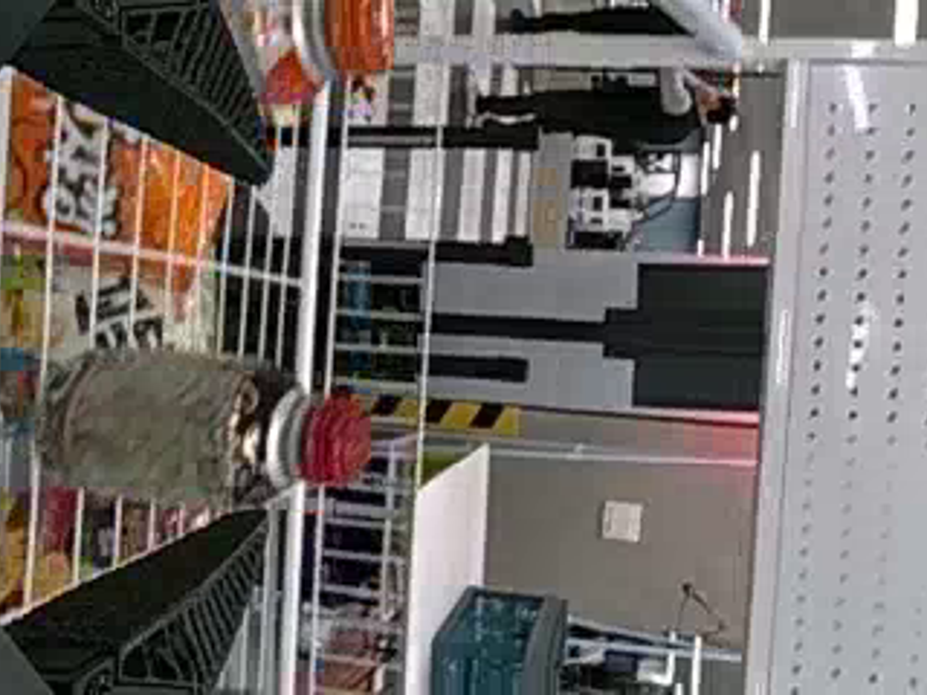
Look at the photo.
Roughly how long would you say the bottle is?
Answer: About 0.133 meters
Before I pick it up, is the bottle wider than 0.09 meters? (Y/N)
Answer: N
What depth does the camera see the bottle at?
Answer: About 0.245 meters
